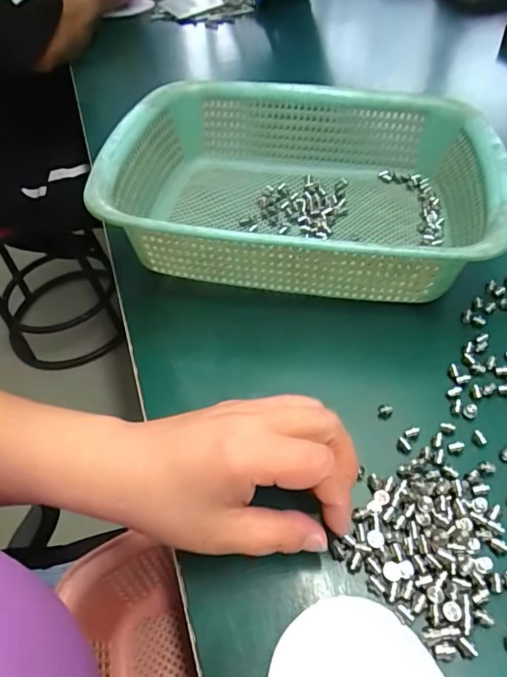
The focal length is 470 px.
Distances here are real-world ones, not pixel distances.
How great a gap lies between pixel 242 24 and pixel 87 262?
34.41 inches

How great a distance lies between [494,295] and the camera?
0.356 metres

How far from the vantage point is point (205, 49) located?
867 mm

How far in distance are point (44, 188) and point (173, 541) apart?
32.79 inches

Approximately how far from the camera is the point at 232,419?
22.8 centimetres

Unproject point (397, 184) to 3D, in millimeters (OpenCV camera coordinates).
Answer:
(138, -148, 447)

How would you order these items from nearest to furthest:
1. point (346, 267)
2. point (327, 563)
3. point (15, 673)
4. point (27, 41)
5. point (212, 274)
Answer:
1. point (15, 673)
2. point (327, 563)
3. point (346, 267)
4. point (212, 274)
5. point (27, 41)

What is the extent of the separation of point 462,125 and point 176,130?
25.7cm

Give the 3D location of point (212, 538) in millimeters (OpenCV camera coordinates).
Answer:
(-18, 90, 218)

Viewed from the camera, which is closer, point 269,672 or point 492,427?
point 269,672

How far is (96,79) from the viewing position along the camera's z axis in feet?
2.743

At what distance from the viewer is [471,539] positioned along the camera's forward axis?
9.66 inches

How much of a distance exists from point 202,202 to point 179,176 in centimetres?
3.6

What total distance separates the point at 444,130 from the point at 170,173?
25.3 cm

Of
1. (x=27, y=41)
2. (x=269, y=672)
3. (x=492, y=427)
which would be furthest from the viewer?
(x=27, y=41)

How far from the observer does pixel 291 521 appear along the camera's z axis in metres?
0.231

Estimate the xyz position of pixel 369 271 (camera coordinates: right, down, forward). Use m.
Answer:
(0.080, -0.046, 0.323)

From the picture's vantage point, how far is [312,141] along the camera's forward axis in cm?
45.8

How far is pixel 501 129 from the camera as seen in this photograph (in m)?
1.729

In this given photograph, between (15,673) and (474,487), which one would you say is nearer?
(15,673)

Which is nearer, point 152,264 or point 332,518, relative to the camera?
point 332,518

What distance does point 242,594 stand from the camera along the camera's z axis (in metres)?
0.247

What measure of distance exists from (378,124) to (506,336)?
0.760 ft
